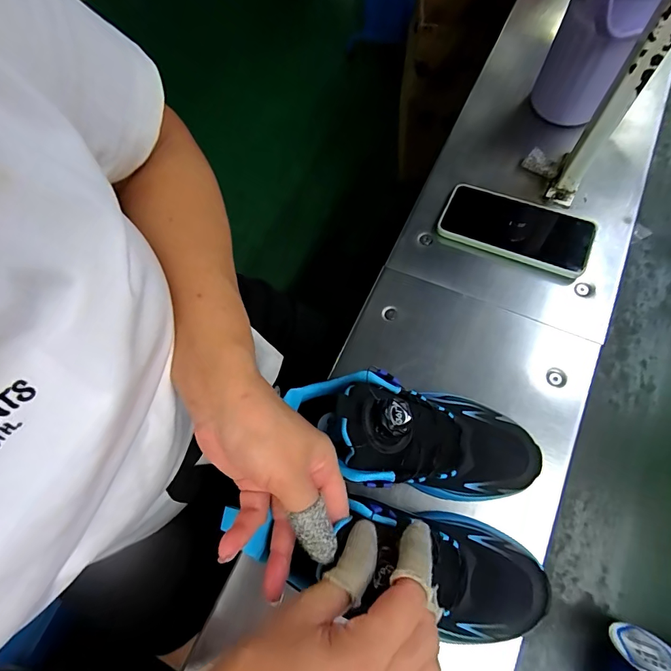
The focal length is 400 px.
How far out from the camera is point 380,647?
0.186 metres

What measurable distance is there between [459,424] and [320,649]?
19.1cm

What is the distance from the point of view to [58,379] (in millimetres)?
169

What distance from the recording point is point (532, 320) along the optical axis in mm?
422

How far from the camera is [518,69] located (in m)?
0.591

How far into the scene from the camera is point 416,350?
41.7 cm

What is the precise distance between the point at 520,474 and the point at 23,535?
0.313m

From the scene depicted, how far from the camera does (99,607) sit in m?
0.869

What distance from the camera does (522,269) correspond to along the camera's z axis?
1.456 ft

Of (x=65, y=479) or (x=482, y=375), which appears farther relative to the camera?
(x=482, y=375)

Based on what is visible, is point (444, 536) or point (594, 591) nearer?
point (444, 536)

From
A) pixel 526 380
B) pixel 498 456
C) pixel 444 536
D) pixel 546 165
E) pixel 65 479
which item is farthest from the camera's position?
pixel 546 165

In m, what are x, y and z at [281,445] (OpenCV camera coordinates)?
(-0.030, 0.062, 0.225)

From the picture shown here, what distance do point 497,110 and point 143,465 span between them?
624 millimetres

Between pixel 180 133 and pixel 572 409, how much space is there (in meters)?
0.411

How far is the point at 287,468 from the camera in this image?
22.3 cm

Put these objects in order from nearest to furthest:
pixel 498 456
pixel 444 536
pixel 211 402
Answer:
pixel 211 402 → pixel 444 536 → pixel 498 456

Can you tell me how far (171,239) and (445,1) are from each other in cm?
99.4

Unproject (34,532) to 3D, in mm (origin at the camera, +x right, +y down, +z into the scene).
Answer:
(-126, 83, 167)

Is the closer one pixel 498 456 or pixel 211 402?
pixel 211 402

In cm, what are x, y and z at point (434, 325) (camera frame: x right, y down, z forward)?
(10.5, -1.1, 42.5)

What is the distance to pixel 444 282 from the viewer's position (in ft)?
1.463

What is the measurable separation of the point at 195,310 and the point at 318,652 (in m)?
0.190
